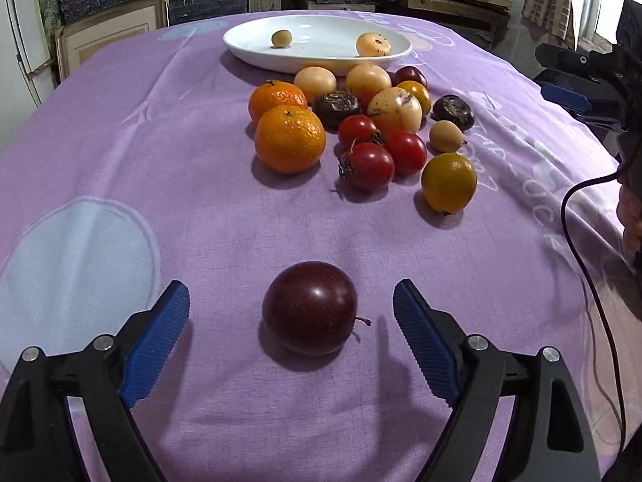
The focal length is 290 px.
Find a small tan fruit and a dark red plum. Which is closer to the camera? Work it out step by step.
Small tan fruit: pixel (280, 38), depth ≈ 35.4 cm
Dark red plum: pixel (310, 307), depth ≈ 10.4 cm
Depths: 10.4 < 35.4
Closer: dark red plum
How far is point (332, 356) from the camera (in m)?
0.120
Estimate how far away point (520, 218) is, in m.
0.171
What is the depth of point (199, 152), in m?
0.221
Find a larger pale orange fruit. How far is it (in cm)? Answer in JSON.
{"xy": [373, 45], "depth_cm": 30.8}
